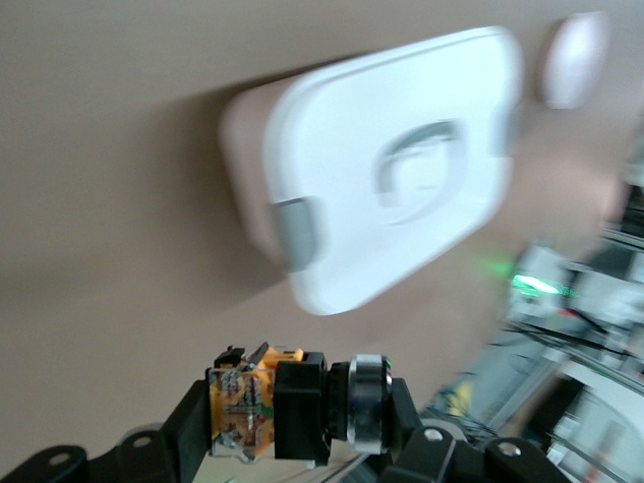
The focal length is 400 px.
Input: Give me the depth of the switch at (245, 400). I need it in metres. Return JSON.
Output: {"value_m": 0.140}
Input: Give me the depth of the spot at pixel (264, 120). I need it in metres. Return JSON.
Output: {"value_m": 0.317}
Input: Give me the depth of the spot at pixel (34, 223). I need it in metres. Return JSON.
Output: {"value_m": 0.345}
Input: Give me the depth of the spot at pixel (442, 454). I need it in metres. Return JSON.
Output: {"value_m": 0.102}
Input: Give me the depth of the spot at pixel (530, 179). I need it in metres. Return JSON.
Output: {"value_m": 0.923}
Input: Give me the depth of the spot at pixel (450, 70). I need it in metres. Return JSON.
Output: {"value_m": 0.388}
